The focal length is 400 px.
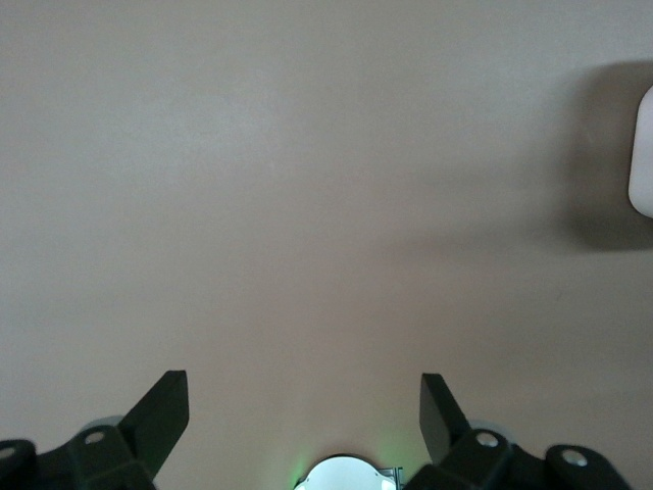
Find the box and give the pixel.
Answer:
[643, 153]

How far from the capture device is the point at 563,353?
61.9 cm

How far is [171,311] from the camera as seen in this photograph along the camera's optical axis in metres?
0.633

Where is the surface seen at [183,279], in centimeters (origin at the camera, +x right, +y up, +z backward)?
(-23.0, -4.7, -61.9)

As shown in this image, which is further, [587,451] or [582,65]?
[582,65]

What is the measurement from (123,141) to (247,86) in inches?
7.85

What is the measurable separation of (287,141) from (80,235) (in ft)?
1.166

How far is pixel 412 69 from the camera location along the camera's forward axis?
53.2cm

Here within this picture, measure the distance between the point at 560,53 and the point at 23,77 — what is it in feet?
2.434

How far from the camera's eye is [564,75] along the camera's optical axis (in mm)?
526

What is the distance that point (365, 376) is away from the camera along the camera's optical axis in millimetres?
643

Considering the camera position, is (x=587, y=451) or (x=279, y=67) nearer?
(x=587, y=451)

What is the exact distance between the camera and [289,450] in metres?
0.683

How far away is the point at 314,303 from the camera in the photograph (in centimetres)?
61.9

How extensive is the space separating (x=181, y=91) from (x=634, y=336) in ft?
2.522

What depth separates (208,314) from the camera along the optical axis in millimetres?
631

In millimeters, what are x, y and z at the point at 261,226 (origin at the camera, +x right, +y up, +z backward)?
(-102, 35, -593)
